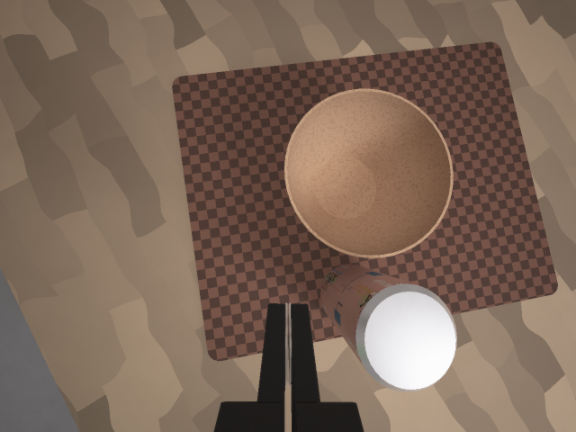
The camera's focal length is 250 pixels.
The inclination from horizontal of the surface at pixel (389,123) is 68°.
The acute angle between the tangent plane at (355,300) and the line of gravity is 0°.
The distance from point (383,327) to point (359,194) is 15.8 cm.
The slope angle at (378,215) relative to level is 50°.
